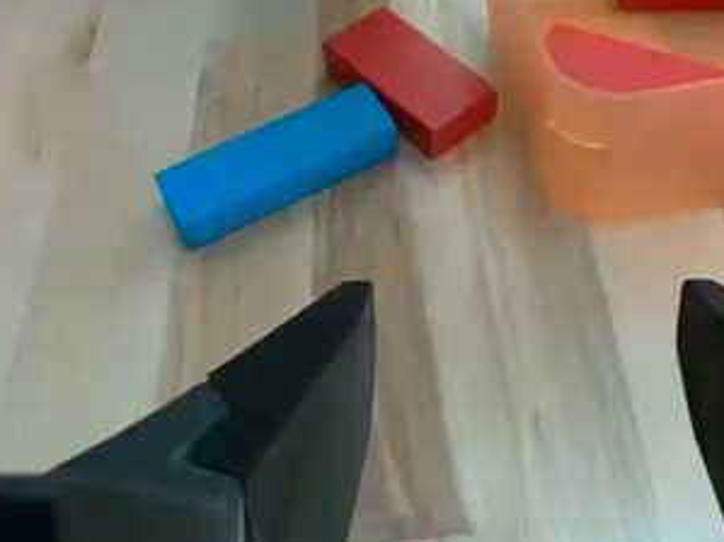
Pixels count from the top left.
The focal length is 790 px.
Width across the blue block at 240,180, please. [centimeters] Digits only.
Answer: 2.8
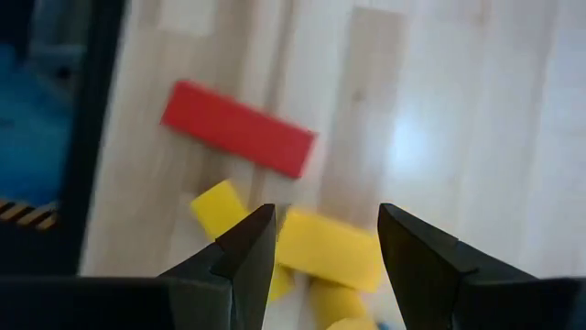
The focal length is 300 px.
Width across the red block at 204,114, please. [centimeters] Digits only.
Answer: 2.9
